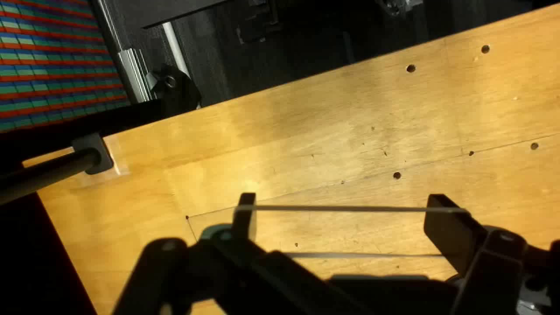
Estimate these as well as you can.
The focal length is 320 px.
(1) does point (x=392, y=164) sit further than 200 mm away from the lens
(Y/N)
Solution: Y.
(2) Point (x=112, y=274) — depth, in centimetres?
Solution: 51.3 cm.
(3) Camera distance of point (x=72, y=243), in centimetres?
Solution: 50.5 cm.
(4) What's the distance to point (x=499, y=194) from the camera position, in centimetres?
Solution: 40.3 cm.
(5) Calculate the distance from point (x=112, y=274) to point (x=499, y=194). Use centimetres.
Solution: 57.1 cm.
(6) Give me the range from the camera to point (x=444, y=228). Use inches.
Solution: 5.5 in.
